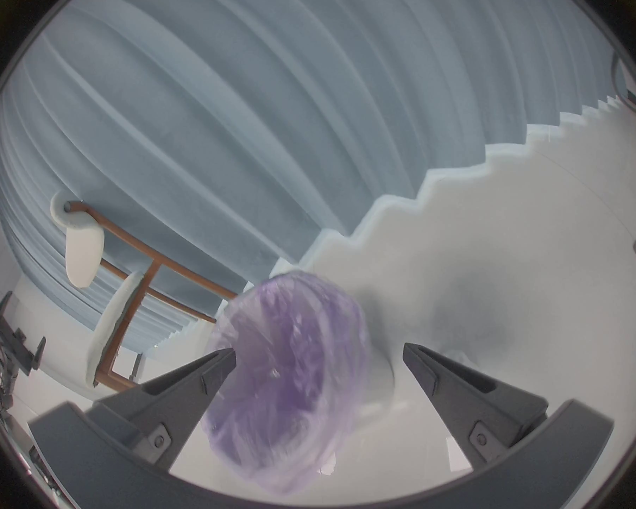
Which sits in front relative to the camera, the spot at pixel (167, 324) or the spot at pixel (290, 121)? spot at pixel (290, 121)
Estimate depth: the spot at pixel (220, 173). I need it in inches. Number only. 15
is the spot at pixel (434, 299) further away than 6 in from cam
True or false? true
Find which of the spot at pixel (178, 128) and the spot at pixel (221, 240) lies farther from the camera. spot at pixel (221, 240)
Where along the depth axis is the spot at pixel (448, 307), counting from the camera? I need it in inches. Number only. 10
